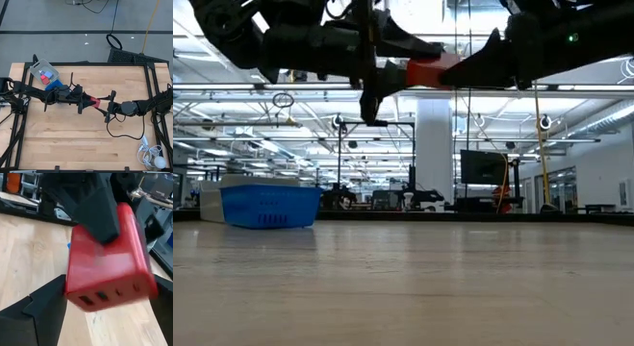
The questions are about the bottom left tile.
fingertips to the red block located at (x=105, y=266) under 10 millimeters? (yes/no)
no
